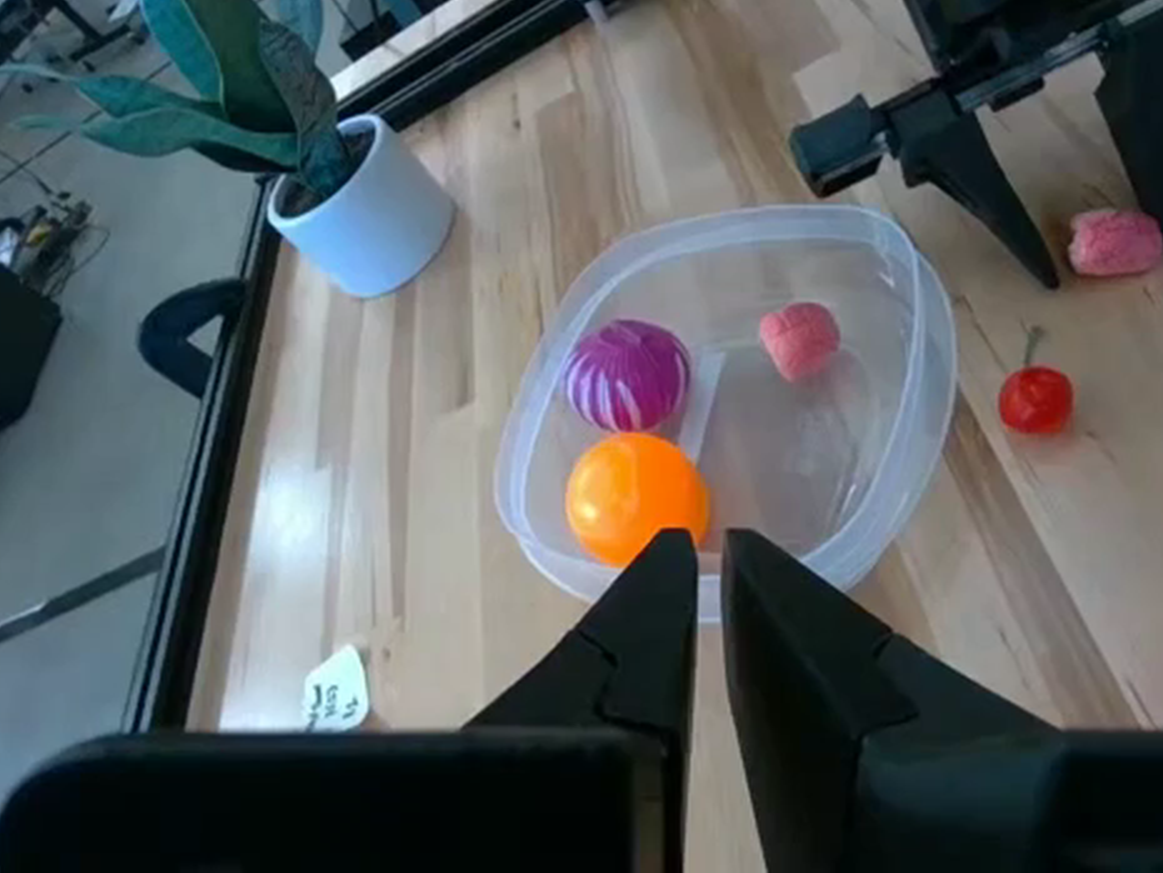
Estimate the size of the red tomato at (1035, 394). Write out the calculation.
Actual size ≈ 2.3 cm
Opposite edges: (1035, 366), (1035, 433)
Size in the image = 433 − 366 = 67 px
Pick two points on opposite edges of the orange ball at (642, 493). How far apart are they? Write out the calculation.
Actual size ≈ 5.1 cm
Opposite edges: (569, 515), (698, 477)
Size in the image = √((698 − 569)² + (515 − 477)²) = 134 px
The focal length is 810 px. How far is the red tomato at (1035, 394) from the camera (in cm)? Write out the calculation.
Distance from the camera = focal length × actual size ÷ size in the image = 810 × 2.3 ÷ 67 = 27.8 cm
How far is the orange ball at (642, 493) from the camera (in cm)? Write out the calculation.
Distance from the camera = focal length × actual size ÷ size in the image = 810 × 5.1 ÷ 134 = 30.8 cm
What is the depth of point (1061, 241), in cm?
31.5
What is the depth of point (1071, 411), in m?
0.275
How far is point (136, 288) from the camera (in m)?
3.157
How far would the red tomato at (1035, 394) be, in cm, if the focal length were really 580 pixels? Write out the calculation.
Distance from the camera = focal length × actual size ÷ size in the image = 580 × 2.3 ÷ 67 = 19.9 cm
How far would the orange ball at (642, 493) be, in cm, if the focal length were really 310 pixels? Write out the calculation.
Distance from the camera = focal length × actual size ÷ size in the image = 310 × 5.1 ÷ 134 = 11.8 cm
